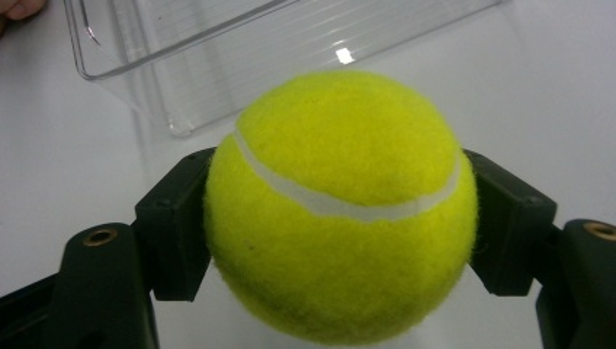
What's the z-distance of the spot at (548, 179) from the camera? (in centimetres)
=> around 18.1 centimetres
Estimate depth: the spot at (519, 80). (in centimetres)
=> around 19.9 centimetres
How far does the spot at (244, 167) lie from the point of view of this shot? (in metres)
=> around 0.069 metres
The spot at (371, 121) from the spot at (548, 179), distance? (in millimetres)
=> around 171 millimetres
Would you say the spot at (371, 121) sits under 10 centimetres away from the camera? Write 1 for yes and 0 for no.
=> 1
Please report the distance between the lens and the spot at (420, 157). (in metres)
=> around 0.066 metres
